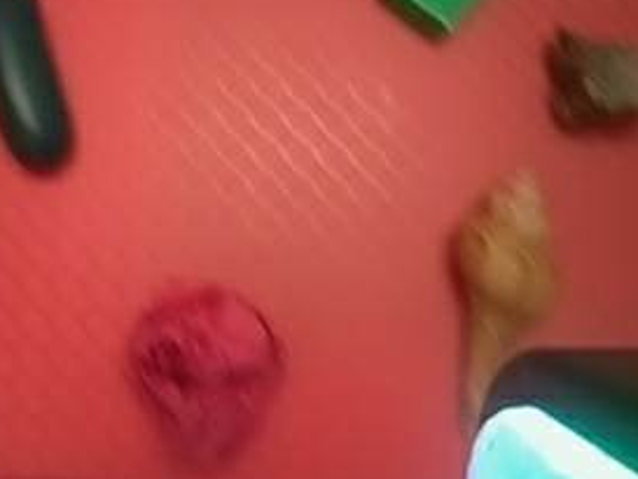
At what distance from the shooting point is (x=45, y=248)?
0.864 feet

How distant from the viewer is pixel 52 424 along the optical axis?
0.262m

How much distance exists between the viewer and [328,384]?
277mm

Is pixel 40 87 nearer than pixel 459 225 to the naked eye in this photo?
Yes

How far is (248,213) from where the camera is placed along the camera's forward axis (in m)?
0.275

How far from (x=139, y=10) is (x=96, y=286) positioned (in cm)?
10.2

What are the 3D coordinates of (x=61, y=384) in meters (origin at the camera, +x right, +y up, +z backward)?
(-0.087, -0.051, -0.263)

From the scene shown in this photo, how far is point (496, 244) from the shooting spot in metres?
0.266

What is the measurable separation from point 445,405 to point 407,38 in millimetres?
130

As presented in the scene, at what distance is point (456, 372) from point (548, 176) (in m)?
0.077

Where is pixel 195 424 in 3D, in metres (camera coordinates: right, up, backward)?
(-0.037, -0.056, -0.239)

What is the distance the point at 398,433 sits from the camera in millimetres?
280

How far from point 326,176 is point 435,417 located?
0.296 feet

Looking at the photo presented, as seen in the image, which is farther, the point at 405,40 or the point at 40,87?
the point at 405,40

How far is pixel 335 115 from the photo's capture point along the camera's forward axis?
11.06 inches

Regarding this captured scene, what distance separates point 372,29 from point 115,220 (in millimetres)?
117

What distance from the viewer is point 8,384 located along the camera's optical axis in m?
0.260

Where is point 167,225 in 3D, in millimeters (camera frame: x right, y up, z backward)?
(-52, 4, -270)

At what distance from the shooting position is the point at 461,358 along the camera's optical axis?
0.932 feet

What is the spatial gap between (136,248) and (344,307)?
75 millimetres
